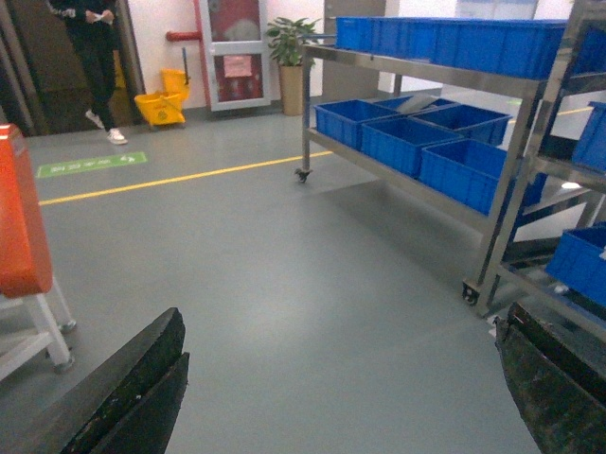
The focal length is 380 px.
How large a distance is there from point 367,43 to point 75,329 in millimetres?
1926

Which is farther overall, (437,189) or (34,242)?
(437,189)

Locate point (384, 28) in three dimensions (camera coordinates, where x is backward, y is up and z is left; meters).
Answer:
(-1.862, 1.012, -0.358)

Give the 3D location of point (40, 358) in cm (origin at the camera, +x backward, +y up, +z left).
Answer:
(-133.1, -43.4, 94.8)

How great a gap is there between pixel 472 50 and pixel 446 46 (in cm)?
12.4

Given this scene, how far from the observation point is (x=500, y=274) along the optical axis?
1.399 meters

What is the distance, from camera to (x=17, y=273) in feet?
3.053

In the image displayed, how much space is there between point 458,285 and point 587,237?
1.743 feet

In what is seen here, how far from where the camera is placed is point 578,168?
1.100m

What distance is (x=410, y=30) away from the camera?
1661 mm

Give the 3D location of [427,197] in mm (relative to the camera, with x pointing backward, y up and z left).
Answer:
(-1680, 168, -508)

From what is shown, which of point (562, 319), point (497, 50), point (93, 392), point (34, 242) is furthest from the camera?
point (562, 319)

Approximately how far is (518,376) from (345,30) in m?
2.416

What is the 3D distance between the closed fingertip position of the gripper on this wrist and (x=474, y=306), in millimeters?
1660

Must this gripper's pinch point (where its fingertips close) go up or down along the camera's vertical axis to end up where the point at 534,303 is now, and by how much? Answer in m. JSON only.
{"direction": "down", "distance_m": 0.267}

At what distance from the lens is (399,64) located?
1.647 metres

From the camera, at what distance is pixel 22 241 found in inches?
36.99

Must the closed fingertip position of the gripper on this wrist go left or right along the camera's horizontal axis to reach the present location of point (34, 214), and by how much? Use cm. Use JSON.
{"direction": "left", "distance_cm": 74.3}

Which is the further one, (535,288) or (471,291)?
(471,291)

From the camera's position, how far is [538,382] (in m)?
0.087

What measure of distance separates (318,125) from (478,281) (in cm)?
138.5

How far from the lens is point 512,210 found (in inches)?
51.04

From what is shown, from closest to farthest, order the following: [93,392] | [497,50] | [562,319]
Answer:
[93,392] → [497,50] → [562,319]

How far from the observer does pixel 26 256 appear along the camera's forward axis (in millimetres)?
944

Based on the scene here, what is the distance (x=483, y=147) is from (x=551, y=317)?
796 mm

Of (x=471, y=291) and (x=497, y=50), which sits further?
(x=471, y=291)

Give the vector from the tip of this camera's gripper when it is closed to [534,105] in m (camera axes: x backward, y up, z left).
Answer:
(-1.065, 0.422, -0.673)
